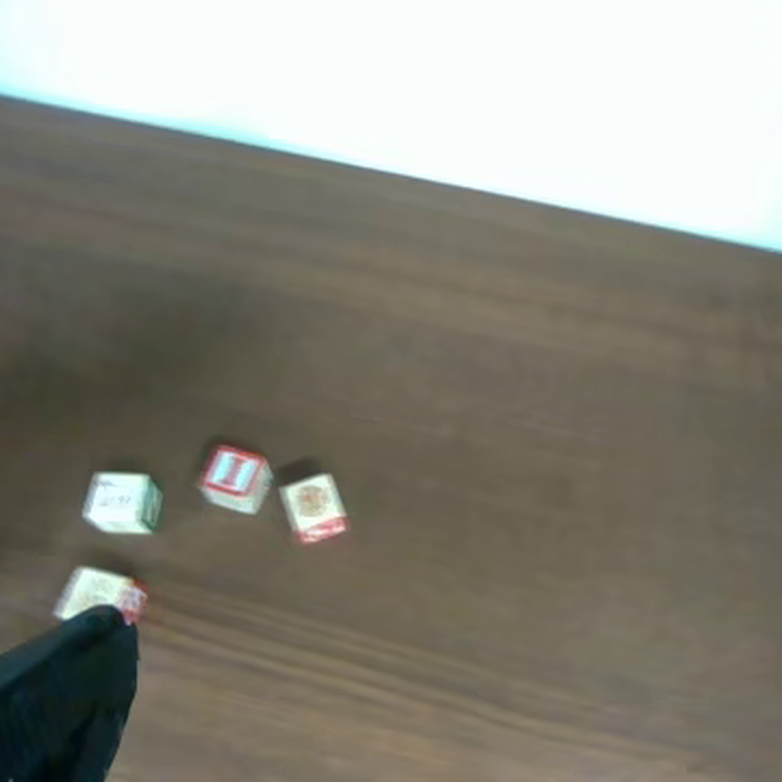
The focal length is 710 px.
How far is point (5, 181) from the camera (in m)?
0.590
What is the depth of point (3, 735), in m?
0.070
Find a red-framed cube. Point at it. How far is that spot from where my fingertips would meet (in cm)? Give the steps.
Where the fingertips would meet: pixel (470, 647), depth ≈ 9.5 cm
Red-framed cube: pixel (233, 481), depth ≈ 44.2 cm
Ahead = object depth - fingertip depth = 44.2 - 9.5 = 34.7 cm
Right of the fingertips ≈ -14.9 cm
Down from the fingertips ≈ 2.3 cm
Straight-line distance = √(ahead² + right² + down²) = √(34.7² + (-14.9)² + 2.3²) = 37.8 cm
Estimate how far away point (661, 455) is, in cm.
50.9
